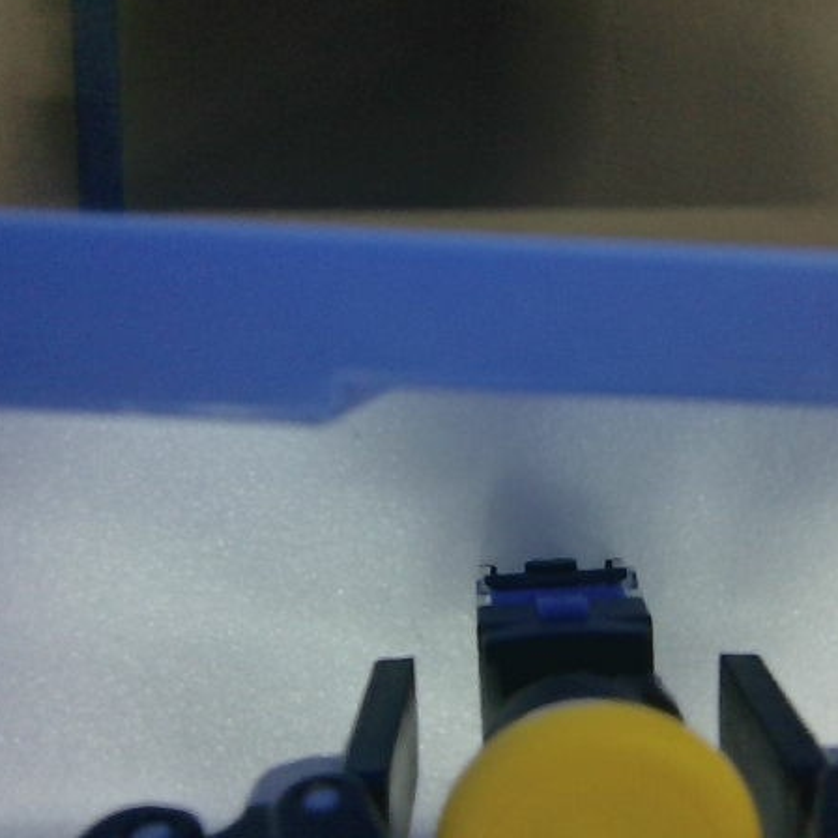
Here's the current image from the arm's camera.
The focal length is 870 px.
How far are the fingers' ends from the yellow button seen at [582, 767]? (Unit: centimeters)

about 6 cm

